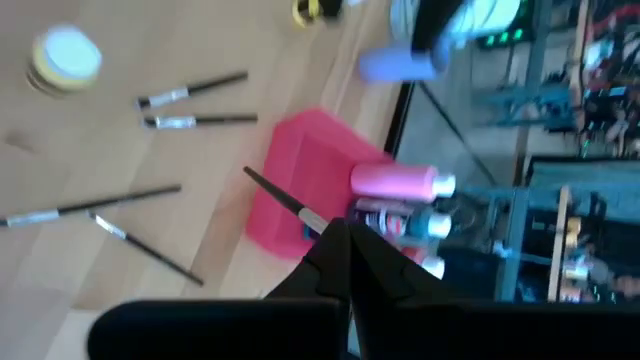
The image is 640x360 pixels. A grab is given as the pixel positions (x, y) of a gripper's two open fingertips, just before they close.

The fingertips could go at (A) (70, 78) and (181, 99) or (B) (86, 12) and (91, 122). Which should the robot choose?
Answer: B

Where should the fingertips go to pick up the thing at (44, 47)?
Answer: [[16, 31], [104, 91]]

